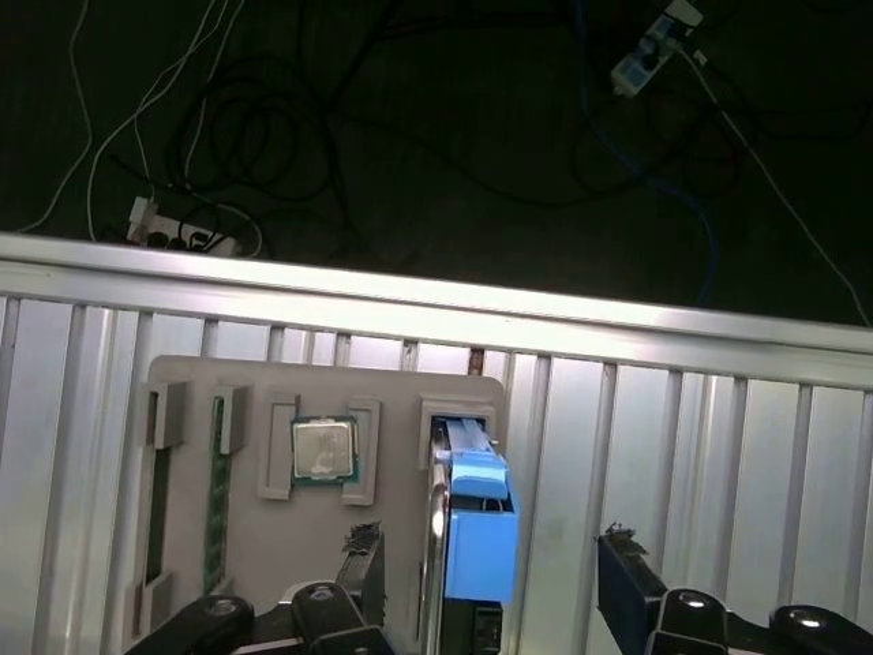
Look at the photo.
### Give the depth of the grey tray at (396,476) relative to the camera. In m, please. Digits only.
0.310

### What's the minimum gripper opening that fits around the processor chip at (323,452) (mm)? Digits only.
35

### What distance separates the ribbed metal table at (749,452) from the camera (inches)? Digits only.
12.6

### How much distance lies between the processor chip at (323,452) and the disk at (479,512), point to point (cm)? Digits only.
15.7

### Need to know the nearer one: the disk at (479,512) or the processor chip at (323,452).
disk

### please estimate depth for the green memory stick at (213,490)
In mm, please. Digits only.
287

